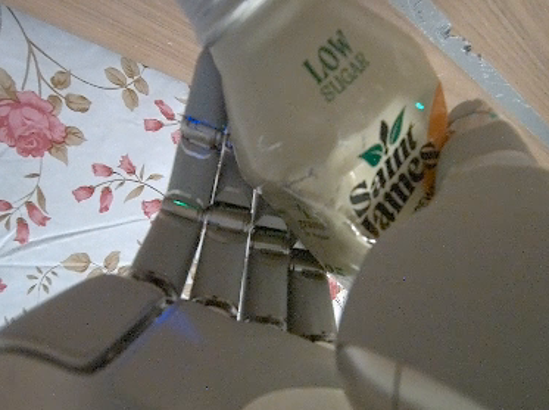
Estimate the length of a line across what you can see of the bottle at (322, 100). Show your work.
Actual span ≈ 5.7 cm
Edges: (232, 134), (427, 61)
Span in the image = sqrt((427 - 232)^2 + (134 - 61)^2) = 208 px
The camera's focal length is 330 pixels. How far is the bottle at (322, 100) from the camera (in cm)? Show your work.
Distance = focal length * actual span / span in the image = 330 * 5.7 / 208 = 9.0 cm
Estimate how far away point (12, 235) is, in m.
0.315
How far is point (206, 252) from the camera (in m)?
0.105
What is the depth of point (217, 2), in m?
0.090
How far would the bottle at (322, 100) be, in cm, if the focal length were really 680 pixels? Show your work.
Distance = focal length * actual span / span in the image = 680 * 5.7 / 208 = 18.6 cm
